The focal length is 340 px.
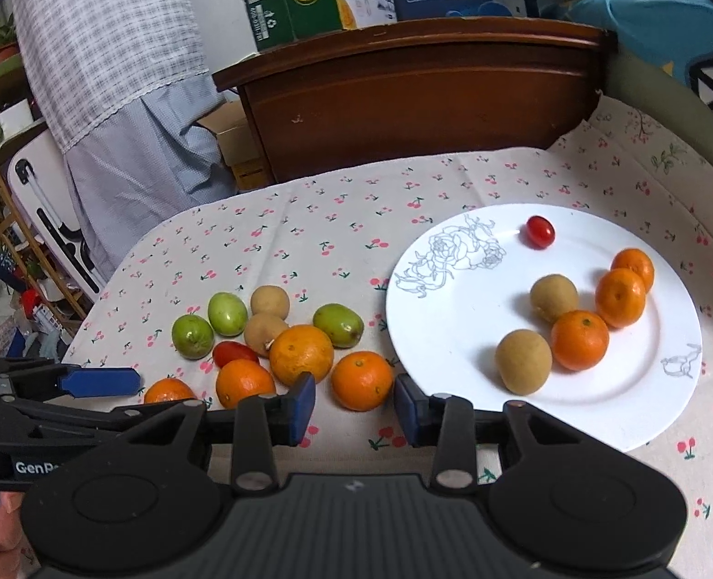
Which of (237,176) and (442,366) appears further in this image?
(237,176)

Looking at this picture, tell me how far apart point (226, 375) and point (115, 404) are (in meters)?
0.118

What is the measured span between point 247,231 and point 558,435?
32.0cm

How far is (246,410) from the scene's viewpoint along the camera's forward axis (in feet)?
0.274

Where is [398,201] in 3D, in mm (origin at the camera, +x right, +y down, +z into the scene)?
(39, -82, 310)

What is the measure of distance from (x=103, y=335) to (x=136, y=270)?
0.099 metres

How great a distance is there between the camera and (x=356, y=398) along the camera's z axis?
6.10 inches

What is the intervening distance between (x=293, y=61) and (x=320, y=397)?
14.06 inches

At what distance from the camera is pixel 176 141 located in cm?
51.1

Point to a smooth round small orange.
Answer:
(361, 380)

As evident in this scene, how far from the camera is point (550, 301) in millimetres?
160

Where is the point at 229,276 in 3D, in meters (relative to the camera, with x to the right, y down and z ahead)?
(-0.109, -0.012, 0.278)

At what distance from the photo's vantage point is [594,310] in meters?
0.169

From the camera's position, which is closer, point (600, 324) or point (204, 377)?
point (600, 324)

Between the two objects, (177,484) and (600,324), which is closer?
(177,484)

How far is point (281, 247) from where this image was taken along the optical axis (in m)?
0.288

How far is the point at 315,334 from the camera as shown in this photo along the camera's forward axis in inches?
6.94

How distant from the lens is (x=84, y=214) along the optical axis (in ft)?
1.799
